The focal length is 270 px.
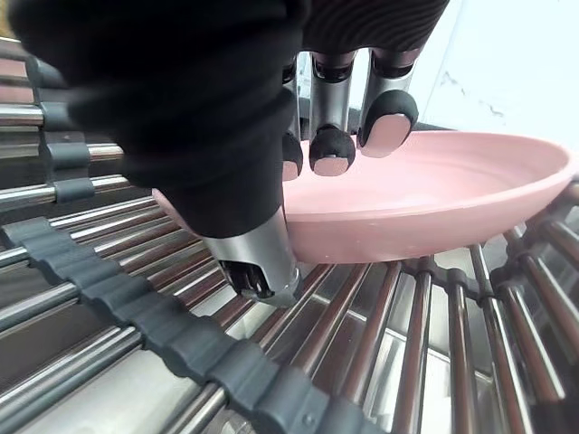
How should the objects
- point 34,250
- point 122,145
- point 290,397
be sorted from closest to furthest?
point 122,145
point 290,397
point 34,250

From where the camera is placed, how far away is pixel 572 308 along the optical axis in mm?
90

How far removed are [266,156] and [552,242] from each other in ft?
0.435

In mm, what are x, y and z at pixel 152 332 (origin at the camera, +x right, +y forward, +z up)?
(-43, 90, -35)

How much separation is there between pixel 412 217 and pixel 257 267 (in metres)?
0.049

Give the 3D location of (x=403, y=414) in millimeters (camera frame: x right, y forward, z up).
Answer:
(36, 81, -56)

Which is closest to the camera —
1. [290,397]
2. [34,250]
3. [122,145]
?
[122,145]

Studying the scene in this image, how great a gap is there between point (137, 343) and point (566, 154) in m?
0.198

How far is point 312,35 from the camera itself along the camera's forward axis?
0.214 feet

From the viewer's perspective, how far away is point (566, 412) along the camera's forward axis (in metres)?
0.073

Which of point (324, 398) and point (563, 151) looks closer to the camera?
point (324, 398)

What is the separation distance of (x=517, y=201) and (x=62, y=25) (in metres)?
0.118

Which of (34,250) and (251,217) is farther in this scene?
(34,250)

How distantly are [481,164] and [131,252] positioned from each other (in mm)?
228

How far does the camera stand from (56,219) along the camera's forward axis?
0.145 m

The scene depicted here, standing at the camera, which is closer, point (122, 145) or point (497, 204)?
point (122, 145)

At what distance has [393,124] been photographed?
0.363 ft

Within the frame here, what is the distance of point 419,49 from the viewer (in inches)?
3.02

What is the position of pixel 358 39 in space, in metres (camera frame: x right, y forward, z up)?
(0.018, 0.064, 0.044)

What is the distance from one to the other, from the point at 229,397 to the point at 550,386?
0.095m

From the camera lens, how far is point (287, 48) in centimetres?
4.8

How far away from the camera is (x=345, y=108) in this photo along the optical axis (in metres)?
0.130

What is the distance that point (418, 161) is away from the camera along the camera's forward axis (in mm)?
212
